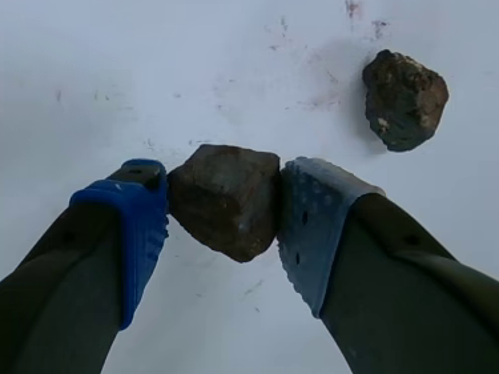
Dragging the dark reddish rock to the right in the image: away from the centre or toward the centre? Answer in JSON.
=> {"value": "away from the centre"}
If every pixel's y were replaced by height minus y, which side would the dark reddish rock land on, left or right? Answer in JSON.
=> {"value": "right"}
